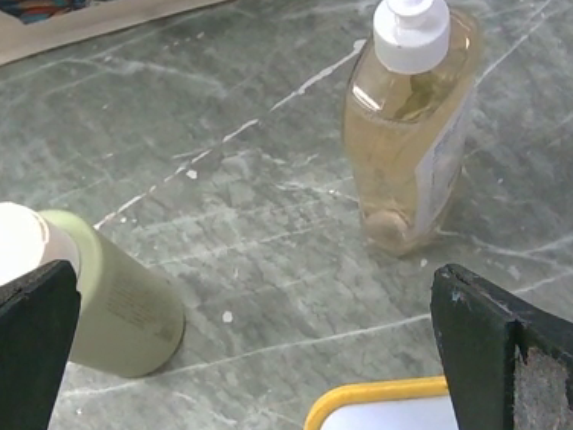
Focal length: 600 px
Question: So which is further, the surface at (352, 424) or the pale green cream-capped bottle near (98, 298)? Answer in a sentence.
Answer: I think the pale green cream-capped bottle near (98, 298).

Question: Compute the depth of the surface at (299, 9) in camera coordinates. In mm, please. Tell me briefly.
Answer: 483 millimetres or so.

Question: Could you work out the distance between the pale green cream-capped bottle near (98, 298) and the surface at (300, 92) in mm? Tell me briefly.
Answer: 233 millimetres or so.

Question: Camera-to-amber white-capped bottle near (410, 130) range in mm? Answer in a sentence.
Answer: It's about 256 millimetres away.

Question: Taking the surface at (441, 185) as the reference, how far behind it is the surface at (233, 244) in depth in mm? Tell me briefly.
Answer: Close to 92 millimetres.

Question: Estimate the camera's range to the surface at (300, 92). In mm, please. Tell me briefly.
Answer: 451 millimetres.

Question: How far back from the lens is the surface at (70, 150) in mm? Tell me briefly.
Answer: About 474 millimetres from the camera.

